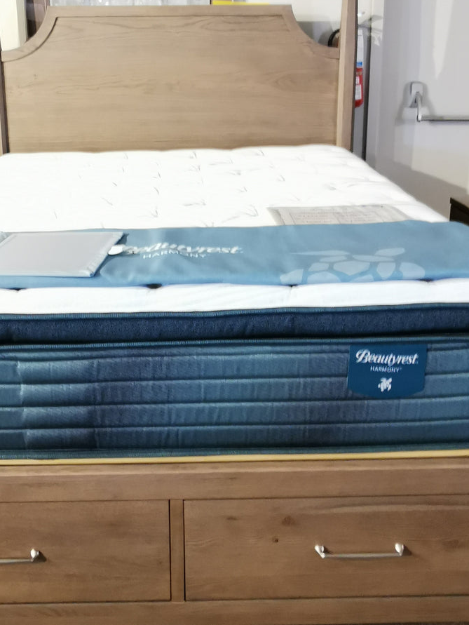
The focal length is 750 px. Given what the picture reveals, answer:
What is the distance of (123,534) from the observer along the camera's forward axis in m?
1.24

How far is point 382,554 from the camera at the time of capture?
128 centimetres

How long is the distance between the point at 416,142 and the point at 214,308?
205cm

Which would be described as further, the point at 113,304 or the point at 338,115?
the point at 338,115

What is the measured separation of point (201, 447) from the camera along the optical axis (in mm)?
1237

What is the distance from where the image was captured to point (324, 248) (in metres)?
1.34

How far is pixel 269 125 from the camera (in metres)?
2.67

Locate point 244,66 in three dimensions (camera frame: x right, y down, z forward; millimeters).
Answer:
(35, -874, 2614)

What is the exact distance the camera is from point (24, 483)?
46.9 inches

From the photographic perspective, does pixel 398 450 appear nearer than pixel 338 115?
Yes

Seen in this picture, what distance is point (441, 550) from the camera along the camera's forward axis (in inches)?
50.7

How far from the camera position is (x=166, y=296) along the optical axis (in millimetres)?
1178

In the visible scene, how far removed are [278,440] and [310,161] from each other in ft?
4.14

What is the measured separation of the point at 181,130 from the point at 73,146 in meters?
0.40

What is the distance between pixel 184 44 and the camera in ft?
8.49

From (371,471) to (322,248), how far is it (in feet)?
1.27

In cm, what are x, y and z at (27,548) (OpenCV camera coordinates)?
(-34, 39, 124)

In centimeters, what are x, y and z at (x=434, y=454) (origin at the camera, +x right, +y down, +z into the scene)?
(32, 23, 127)

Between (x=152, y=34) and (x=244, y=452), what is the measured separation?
1.83m

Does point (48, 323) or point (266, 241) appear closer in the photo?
point (48, 323)

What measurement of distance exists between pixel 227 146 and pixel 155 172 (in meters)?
0.62

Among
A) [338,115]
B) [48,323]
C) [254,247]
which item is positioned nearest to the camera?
[48,323]

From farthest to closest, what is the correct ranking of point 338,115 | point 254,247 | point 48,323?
point 338,115 → point 254,247 → point 48,323
